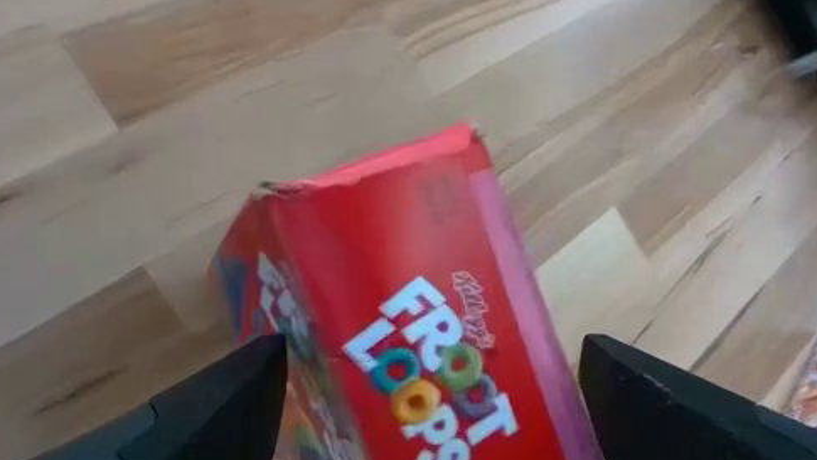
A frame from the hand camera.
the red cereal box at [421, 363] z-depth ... 8.4 centimeters
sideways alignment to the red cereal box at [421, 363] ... Left by 0.5 centimeters
